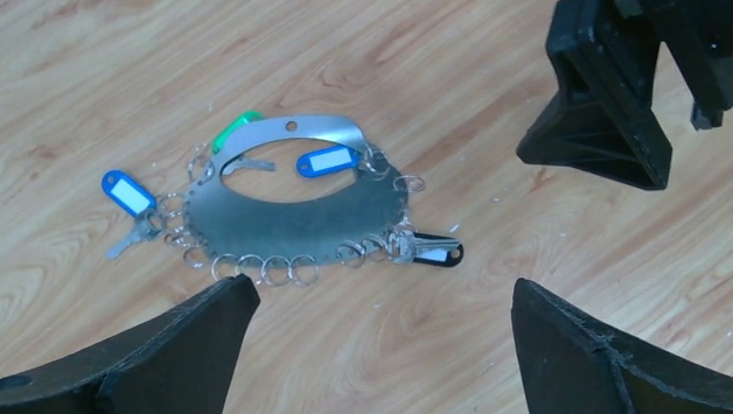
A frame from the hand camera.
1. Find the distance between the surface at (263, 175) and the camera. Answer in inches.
15.6
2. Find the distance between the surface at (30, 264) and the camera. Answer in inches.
15.8
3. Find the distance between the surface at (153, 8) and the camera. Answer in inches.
17.5
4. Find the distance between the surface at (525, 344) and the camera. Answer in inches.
5.1
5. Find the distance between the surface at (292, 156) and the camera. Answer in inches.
15.7
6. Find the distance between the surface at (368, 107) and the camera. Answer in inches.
15.8
